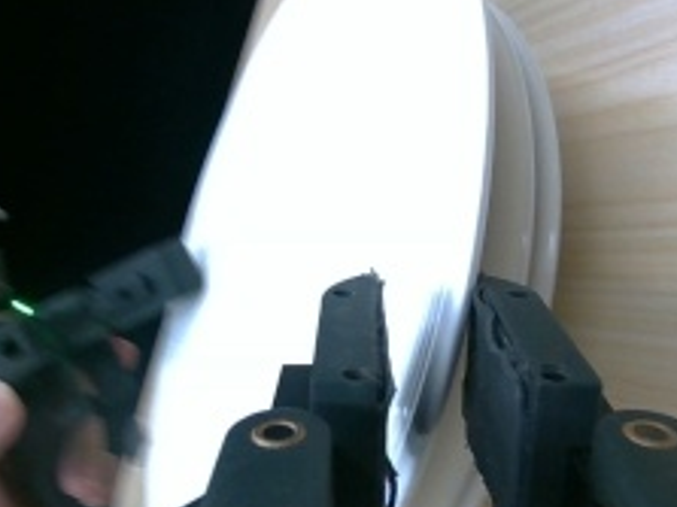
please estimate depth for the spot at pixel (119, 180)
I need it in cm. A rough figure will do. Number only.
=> 74
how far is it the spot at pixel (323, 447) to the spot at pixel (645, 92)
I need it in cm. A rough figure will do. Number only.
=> 14
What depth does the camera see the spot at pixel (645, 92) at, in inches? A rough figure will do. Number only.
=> 7
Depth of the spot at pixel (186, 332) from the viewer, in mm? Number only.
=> 287
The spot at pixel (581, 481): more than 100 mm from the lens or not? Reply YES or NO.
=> NO
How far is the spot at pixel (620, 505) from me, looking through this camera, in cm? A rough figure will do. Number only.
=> 6
